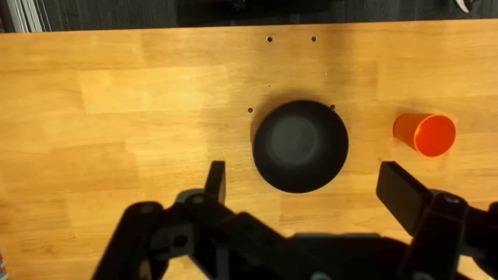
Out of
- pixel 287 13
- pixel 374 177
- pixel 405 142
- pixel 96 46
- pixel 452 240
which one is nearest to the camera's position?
pixel 452 240

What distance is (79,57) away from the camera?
20.00 inches

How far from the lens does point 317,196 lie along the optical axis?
60.1 centimetres

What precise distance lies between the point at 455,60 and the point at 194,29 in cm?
49.9

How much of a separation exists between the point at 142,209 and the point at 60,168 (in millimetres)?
557

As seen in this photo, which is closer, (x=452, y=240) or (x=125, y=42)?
(x=452, y=240)

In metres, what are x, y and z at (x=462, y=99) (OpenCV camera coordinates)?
(0.424, -0.084, 0.571)

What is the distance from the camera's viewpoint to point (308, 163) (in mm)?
571

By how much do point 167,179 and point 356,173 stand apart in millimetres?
390

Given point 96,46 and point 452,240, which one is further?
point 96,46

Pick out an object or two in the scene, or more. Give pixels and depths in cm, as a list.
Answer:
- wooden table [116,147]: 55.2 cm
- upright orange cup [434,135]: 55.4 cm
- black bowl [298,146]: 56.4 cm

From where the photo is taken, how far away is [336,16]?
1.342 meters

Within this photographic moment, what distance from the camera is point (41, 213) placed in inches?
22.57

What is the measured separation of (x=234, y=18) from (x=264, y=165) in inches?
38.87

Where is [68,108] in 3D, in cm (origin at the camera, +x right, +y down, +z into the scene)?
(-33.6, -6.0, 52.8)

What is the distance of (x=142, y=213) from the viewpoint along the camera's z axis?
103 millimetres

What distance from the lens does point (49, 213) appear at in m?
0.574

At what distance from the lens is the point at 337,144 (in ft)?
1.743
